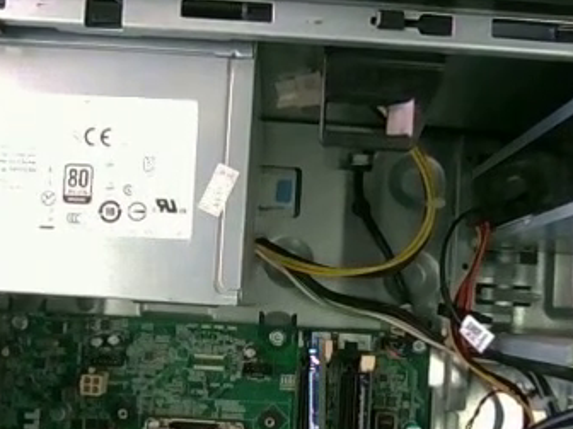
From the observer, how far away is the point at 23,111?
0.687 feet

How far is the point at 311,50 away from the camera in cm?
21.8

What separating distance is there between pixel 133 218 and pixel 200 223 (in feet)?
0.066

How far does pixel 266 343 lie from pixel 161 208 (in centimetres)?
15.3

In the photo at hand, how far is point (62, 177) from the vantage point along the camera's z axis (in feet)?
0.679

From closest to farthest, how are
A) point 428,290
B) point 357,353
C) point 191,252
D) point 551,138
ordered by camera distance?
point 191,252, point 551,138, point 357,353, point 428,290

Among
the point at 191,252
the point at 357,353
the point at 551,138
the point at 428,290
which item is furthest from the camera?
the point at 428,290

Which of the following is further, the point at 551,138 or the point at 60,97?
the point at 551,138

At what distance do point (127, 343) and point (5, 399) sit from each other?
0.068 metres

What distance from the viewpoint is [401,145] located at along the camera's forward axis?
0.702 feet

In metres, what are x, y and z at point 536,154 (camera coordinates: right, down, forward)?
(0.099, -0.023, 0.272)

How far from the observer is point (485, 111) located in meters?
0.297

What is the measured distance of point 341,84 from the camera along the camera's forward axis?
0.703 ft

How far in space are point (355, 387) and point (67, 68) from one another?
7.94 inches

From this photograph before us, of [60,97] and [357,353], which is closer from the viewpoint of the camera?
[60,97]

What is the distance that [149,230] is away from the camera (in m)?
0.205

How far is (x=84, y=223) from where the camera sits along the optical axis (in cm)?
20.5

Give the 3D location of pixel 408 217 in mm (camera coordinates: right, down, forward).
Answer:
(64, 2, 361)

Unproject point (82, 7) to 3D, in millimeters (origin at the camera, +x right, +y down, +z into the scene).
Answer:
(-60, -60, 205)

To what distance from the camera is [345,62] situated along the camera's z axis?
213 millimetres

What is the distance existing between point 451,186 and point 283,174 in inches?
3.45

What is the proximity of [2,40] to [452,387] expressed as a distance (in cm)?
25.9
